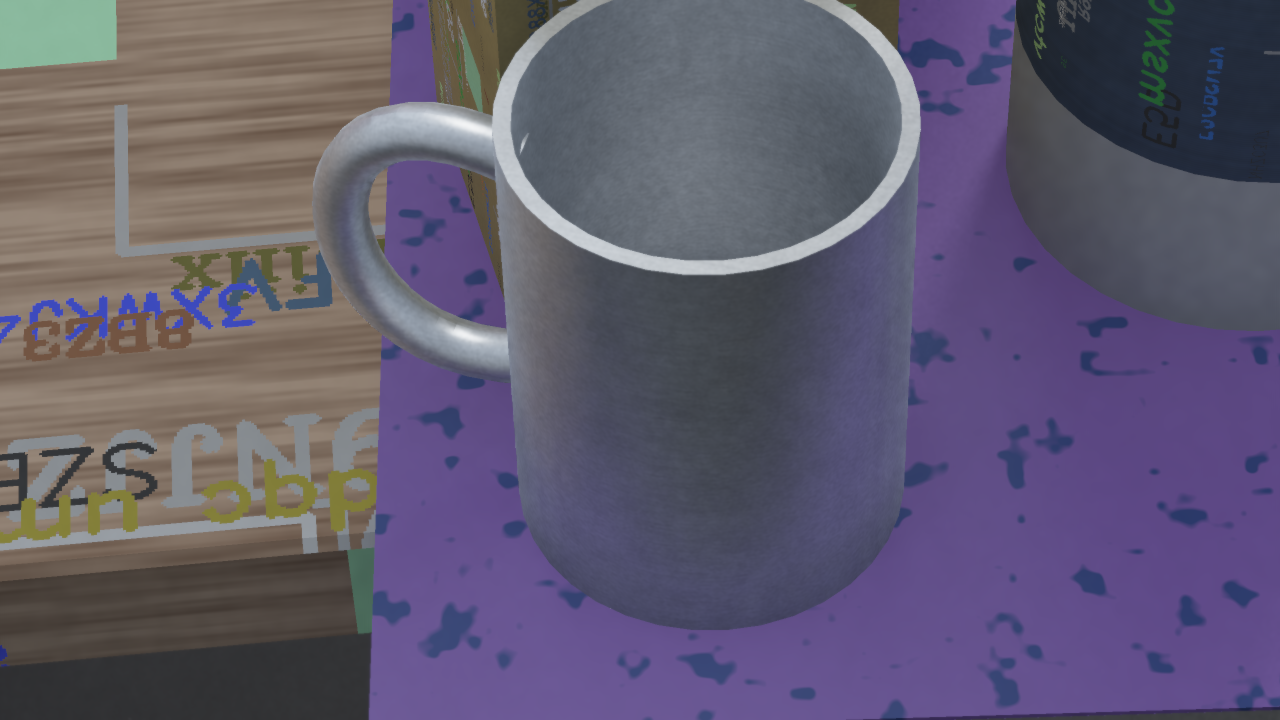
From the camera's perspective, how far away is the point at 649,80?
2.129ft

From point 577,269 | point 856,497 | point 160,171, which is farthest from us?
point 160,171

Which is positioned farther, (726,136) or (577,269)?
(726,136)

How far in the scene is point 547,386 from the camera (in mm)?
630

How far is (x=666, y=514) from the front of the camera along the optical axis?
25.05 inches

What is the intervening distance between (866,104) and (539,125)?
0.055 metres

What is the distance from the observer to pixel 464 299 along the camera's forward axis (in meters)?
0.712

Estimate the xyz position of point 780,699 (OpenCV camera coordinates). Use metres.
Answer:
(0.024, 0.059, 0.649)

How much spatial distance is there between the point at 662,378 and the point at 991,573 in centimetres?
8.8

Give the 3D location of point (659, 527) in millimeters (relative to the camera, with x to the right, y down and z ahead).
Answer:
(3, 28, 639)

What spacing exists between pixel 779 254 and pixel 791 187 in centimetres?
7.5

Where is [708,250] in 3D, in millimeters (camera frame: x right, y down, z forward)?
(12, -20, 684)

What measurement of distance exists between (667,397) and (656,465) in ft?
0.059

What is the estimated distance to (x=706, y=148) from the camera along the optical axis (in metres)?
0.664

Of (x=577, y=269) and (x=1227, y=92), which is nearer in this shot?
(x=577, y=269)

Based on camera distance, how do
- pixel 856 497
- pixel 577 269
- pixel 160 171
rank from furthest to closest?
1. pixel 160 171
2. pixel 856 497
3. pixel 577 269

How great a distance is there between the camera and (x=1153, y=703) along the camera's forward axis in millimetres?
647

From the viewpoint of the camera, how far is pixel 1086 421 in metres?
0.689

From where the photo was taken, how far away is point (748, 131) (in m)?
0.659

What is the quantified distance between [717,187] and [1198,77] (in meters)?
0.087

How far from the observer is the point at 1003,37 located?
75.5 cm

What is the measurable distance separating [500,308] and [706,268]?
125 millimetres

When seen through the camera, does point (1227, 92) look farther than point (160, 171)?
No
